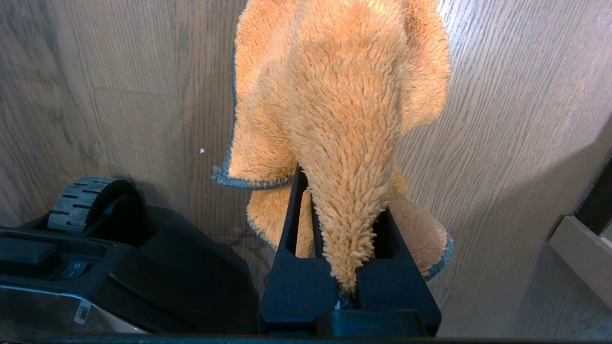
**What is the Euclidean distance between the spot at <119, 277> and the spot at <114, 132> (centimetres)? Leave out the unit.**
26.1

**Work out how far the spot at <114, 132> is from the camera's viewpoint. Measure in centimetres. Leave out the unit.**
48.0

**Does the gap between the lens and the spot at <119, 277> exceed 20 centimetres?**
Yes.

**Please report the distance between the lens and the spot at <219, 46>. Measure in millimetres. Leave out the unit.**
416

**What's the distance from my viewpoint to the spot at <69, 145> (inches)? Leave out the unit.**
19.5

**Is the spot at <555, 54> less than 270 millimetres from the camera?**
No.

